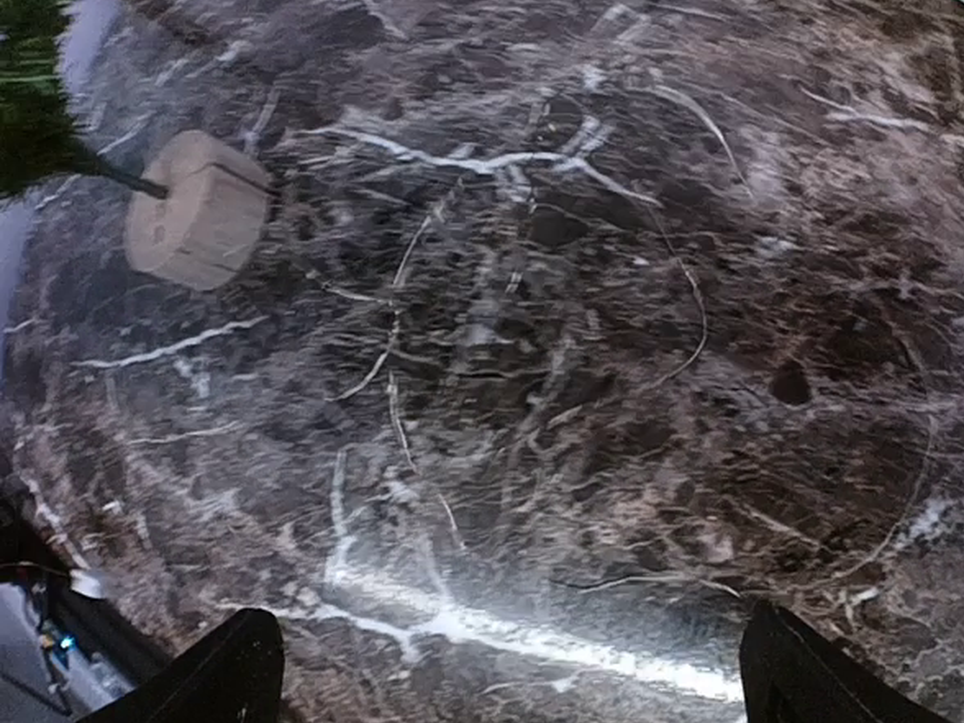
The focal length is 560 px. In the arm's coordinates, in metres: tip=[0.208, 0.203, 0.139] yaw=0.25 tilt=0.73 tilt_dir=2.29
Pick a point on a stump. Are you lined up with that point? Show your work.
Stump: pixel (197, 207)
Where the gripper would land if it went straight down: (635, 553)
Offset right in the image: about -0.220 m
Offset up in the image: about 0.173 m
Image right, in the arm's axes = (cos(yaw), sin(yaw)) = (cos(0.25), sin(0.25)) = (0.969, 0.247)
Image up, in the arm's axes = (-sin(yaw), cos(yaw)) = (-0.247, 0.969)
Move = offset right * image right + offset up * image up = -0.220 * (0.969, 0.247) + 0.173 * (-0.247, 0.969) = (-0.256, 0.113) m
New position = tip + move = (0.208, 0.203) + (-0.256, 0.113) = (-0.048, 0.316) m
Length of the move = sqrt((-0.256)^2 + 0.113^2) = 0.280 m
Lined up (within 0.02 m)? 0.280 >= 0.02, so no
